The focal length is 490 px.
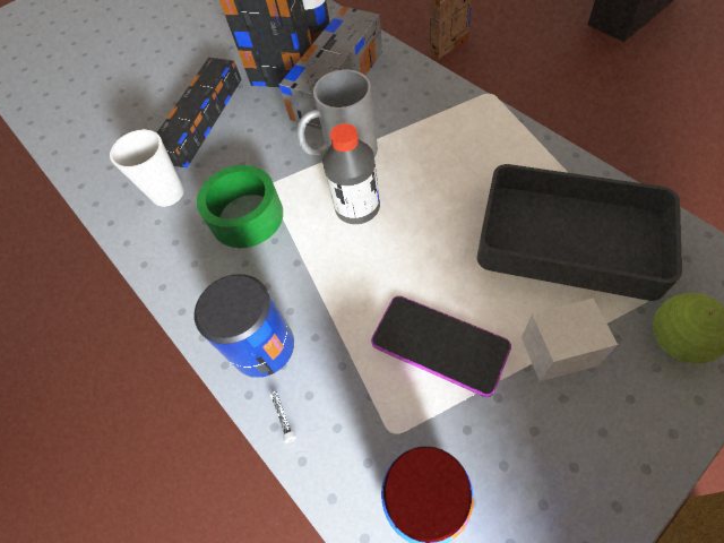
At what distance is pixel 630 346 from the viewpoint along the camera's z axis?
51.5 centimetres

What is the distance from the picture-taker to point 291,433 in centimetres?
50.0

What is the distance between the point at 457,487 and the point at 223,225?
15.85 inches

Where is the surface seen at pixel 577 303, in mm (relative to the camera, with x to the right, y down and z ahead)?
(217, 32, 480)

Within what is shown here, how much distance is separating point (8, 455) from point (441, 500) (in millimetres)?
1411

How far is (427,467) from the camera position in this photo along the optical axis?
1.178 feet

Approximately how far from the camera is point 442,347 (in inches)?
20.85

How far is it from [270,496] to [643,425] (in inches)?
37.48

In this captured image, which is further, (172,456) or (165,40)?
(172,456)

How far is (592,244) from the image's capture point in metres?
0.578

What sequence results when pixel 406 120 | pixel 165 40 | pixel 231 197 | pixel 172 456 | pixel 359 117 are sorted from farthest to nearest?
pixel 172 456, pixel 165 40, pixel 406 120, pixel 231 197, pixel 359 117

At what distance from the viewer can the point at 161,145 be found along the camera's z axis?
24.35 inches

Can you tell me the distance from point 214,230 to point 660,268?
1.765 ft

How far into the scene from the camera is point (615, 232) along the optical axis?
1.913 feet

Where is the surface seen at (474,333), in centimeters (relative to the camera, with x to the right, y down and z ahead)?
(12.5, 6.8, 53.4)

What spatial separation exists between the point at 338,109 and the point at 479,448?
417 millimetres

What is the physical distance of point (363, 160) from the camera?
554 mm

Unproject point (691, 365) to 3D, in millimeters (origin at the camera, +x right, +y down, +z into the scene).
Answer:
(347, 100, 498)

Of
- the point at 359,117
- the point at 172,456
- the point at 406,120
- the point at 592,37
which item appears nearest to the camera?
the point at 359,117

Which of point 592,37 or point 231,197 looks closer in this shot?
point 231,197

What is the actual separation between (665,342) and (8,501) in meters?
1.505

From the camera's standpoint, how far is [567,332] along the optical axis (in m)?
0.467

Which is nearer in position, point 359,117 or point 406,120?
point 359,117
